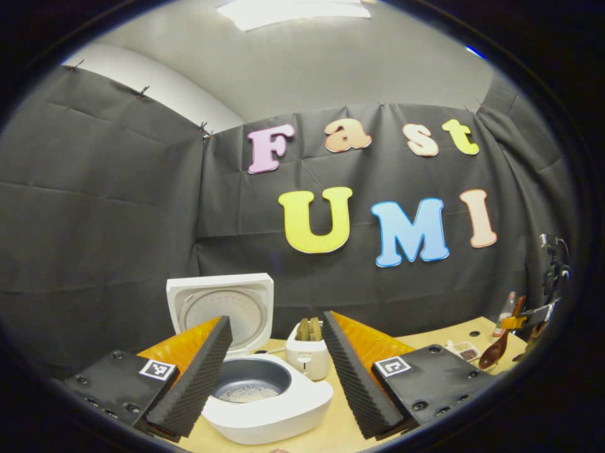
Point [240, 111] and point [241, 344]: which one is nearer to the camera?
It looks like point [241, 344] is nearer.

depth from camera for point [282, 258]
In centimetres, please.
It's roughly 88 centimeters from the lens.

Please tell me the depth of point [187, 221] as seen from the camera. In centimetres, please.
Approximately 98 centimeters.

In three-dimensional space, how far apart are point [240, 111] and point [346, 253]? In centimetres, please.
Just about 283 centimeters.

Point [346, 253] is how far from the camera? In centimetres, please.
Its depth is about 83 centimeters.

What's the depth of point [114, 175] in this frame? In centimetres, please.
I'd estimate 54 centimeters.

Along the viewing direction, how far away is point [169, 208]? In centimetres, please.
Roughly 86 centimeters from the viewpoint.

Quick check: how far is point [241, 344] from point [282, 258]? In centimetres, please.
Estimated: 50 centimeters.

